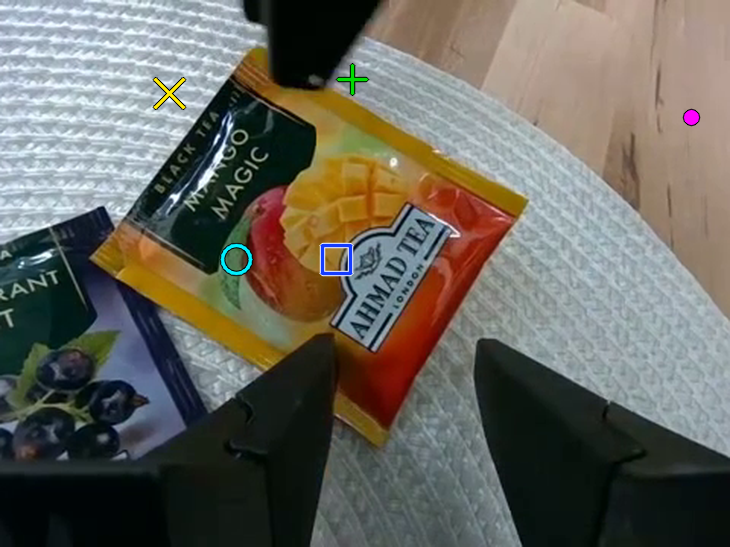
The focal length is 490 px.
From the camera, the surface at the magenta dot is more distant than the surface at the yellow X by 27 millimetres.
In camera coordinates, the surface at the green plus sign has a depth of 130 millimetres.
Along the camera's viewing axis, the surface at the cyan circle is 105 millimetres out.
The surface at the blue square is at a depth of 104 millimetres.
